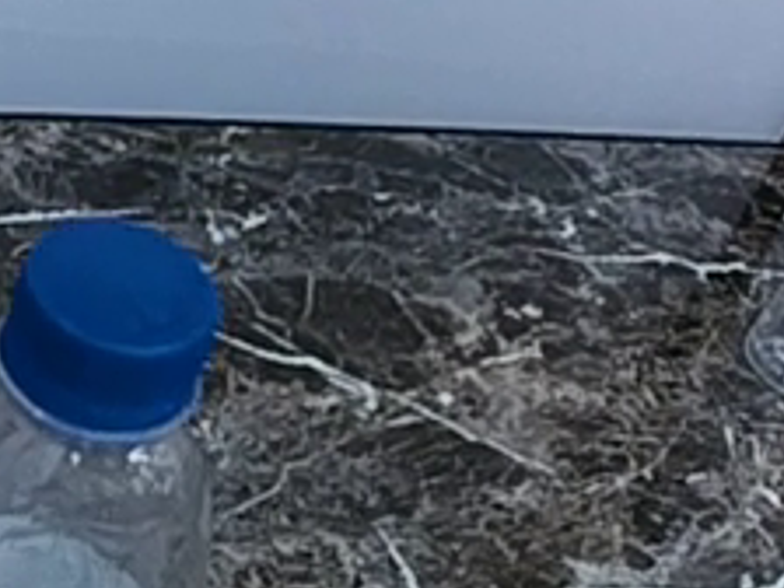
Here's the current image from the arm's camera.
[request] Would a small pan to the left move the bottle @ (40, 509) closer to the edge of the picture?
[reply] no
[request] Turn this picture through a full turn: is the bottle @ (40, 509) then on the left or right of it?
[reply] left
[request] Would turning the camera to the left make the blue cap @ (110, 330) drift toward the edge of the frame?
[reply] no
